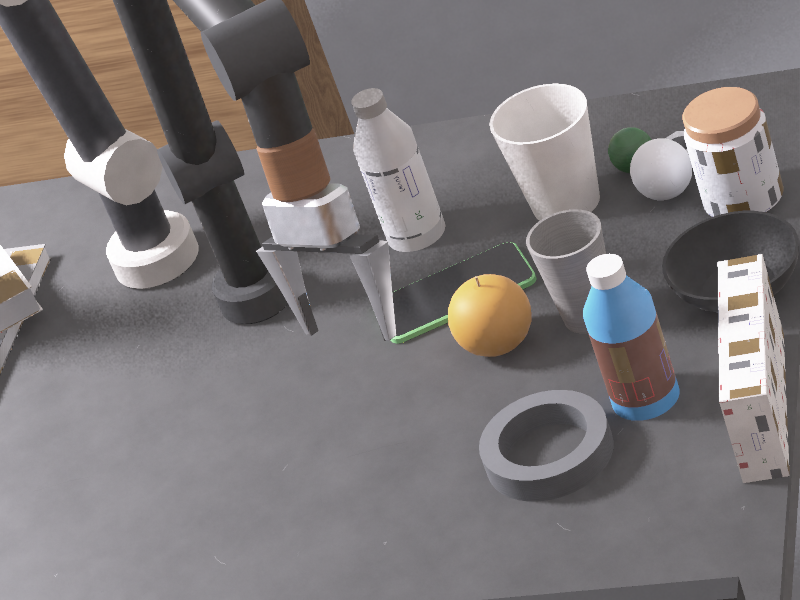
[request] Pick the farther one: the box located at (752,369) or the bottle located at (395,175).
Options: the box | the bottle
[reply] the bottle
[request] Depth reading at the jar located at (731,152)?
Options: 3.39 metres | 2.31 metres
[reply] 2.31 metres
[request] From this vantage point, how far off is the ball located at (626,147)?
Options: 1.53 metres | 2.45 metres
[reply] 2.45 metres
[request] From the bottle located at (395,175), how far is the jar located at (731,152)?
Options: 0.20 metres | 0.32 metres
[reply] 0.32 metres
[request] What distance is the spot at (731,184) from the camera at?
Options: 4.49 metres | 1.22 metres | 0.63 metres | 2.34 metres
[reply] 2.34 metres
[request] Is the camera more than 5 metres away from the spot at (174,120)?
Options: Yes | No
[reply] No
[request] What is the distance between the camera and the spot at (797,435)?
Options: 0.70 metres | 1.22 metres | 0.40 metres | 2.15 metres
[reply] 2.15 metres
[request] quick q: the spot at (371,559) under 1 metre from the cam?
Options: No | Yes
[reply] No
